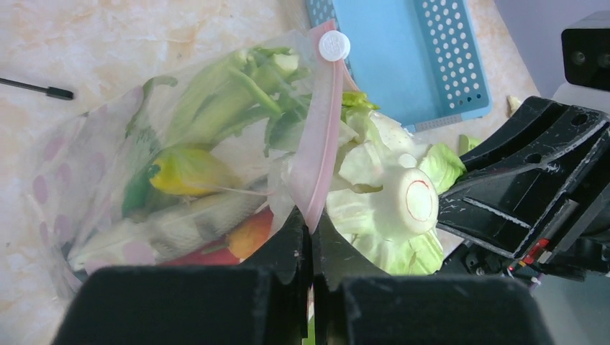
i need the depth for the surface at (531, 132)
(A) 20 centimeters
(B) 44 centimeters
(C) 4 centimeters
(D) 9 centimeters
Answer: A
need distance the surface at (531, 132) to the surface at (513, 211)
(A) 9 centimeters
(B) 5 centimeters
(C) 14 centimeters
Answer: B
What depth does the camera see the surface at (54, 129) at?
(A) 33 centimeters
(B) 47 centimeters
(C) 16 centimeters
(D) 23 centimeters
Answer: A
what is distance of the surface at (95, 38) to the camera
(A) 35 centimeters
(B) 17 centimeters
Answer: A
